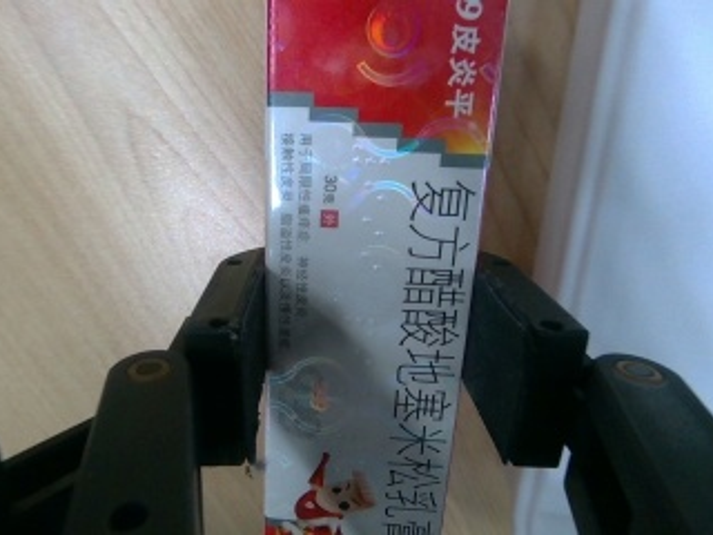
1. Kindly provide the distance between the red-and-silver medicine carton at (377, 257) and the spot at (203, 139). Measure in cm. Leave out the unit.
7.4
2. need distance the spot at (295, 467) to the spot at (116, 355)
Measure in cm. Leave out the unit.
8.1
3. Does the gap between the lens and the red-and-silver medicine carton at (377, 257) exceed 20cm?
no
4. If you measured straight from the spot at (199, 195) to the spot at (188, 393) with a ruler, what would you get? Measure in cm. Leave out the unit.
8.5
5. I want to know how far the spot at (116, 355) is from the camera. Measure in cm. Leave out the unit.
14.5
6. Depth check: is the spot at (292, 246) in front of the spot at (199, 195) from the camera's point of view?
yes
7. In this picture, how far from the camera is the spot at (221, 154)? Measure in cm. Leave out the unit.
13.3
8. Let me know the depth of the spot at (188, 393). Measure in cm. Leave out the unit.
6.2
